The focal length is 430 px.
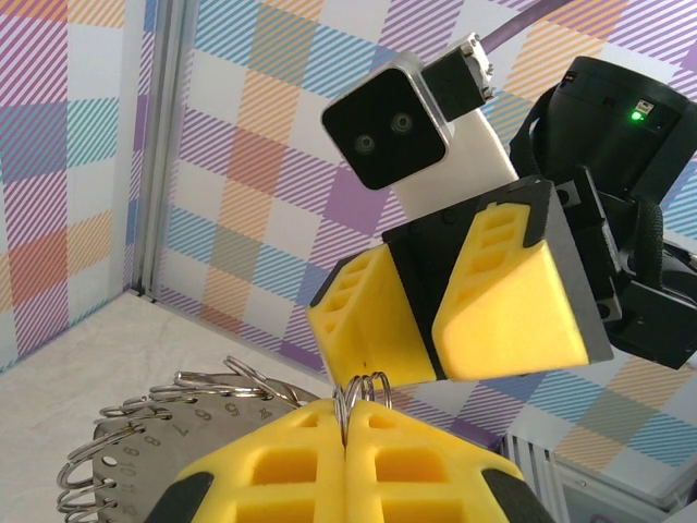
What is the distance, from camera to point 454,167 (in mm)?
177

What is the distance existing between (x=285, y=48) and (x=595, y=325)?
60.3cm

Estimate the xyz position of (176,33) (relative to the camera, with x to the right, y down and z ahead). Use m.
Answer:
(-0.238, -0.331, 0.611)

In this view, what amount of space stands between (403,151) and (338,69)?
0.48 m

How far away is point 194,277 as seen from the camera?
812 millimetres

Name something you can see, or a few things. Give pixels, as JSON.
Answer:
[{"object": "grey metal disc", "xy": [180, 463]}, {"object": "split rings", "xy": [88, 479]}]

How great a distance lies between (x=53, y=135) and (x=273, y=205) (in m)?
0.31

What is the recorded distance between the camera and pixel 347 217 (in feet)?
2.25

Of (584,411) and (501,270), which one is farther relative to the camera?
(584,411)

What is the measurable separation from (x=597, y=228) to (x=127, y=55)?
63.6 cm

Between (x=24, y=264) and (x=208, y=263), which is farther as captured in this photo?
(x=208, y=263)

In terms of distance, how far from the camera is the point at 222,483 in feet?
0.20

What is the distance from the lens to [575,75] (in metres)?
0.21

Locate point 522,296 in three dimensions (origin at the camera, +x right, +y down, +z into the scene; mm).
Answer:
(44, 8, 104)

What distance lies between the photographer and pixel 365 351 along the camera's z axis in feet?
0.44

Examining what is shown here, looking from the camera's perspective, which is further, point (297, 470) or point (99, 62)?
point (99, 62)

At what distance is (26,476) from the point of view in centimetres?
46.7

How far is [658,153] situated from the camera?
0.656 ft
